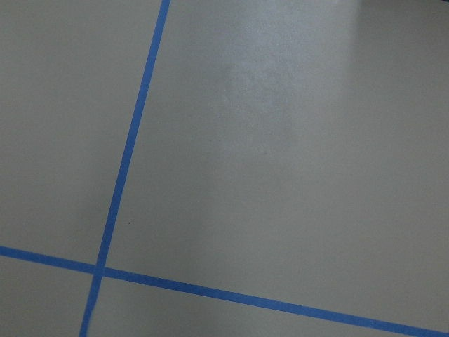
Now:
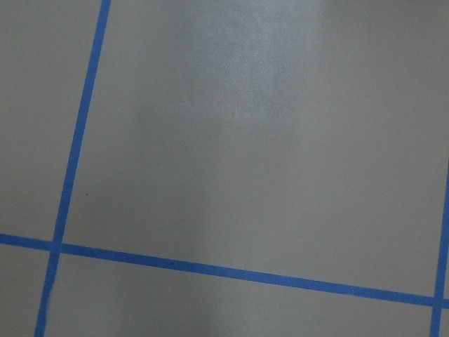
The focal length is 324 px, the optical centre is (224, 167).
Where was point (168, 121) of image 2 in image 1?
[206, 158]
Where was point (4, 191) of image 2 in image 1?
[55, 217]
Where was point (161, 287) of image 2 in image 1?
[194, 313]
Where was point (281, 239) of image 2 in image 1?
[307, 272]
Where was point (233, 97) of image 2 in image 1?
[266, 138]
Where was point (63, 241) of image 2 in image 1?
[105, 265]
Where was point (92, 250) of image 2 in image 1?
[132, 275]
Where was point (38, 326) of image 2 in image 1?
out of view
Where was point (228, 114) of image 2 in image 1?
[261, 154]
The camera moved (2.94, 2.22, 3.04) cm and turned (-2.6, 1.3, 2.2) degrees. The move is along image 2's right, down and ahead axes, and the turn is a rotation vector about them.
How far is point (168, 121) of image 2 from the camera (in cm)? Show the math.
Same point in image 1: (206, 158)
Lens distortion: small
With the camera's turn undone = (206, 158) rotated by (2.6, -1.3, -2.2) degrees = (198, 144)
Shift in x = 198 − 168 = 30 px
Pixels from centre = 198 − 224 = -26 px
Depth = (focal length × move right − pixels from centre × move ahead) / shift = (324 × 2.94 − (-26) × 3.04) / 30 = (952.56 − (-79.04)) / 30 = 1031.6 / 30 = 34.4 cm
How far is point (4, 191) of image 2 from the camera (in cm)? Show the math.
Same point in image 1: (55, 217)
Lens distortion: small
With the camera's turn undone = (55, 217) rotated by (2.6, -1.3, -2.2) degrees = (48, 209)
Shift in x = 48 − 4 = 44 px
Pixels from centre = 48 − 224 = -176 px
Depth = (focal length × move right − pixels from centre × move ahead) / shift = (324 × 2.94 − (-176) × 3.04) / 44 = (952.56 − (-535.04)) / 44 = 1487.6 / 44 = 33.8 cm
